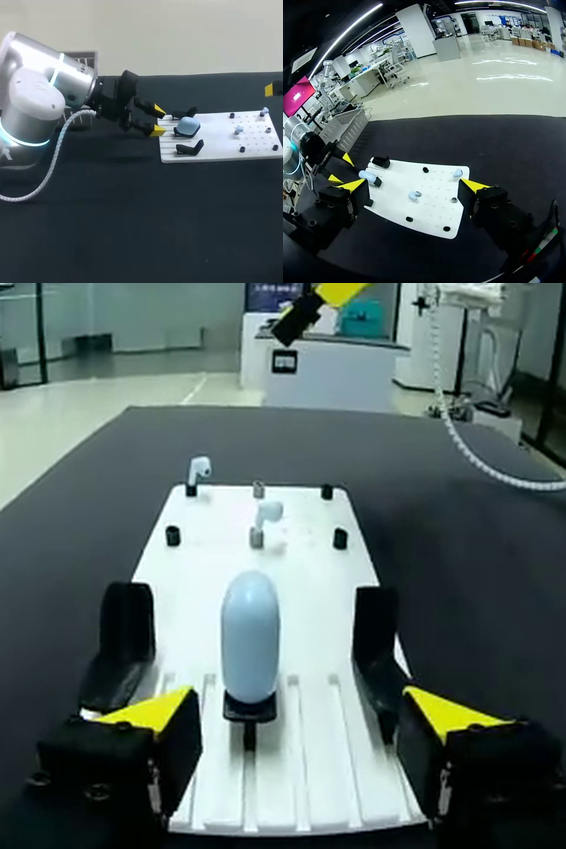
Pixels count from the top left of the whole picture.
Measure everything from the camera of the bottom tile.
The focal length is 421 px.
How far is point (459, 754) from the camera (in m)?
0.071
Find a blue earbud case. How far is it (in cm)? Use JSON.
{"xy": [251, 638], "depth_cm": 14.9}
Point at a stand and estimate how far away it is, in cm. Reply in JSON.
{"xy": [251, 728], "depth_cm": 16.3}
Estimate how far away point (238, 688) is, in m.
0.150
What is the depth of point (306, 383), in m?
2.419
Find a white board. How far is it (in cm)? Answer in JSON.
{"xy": [318, 786], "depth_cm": 14.4}
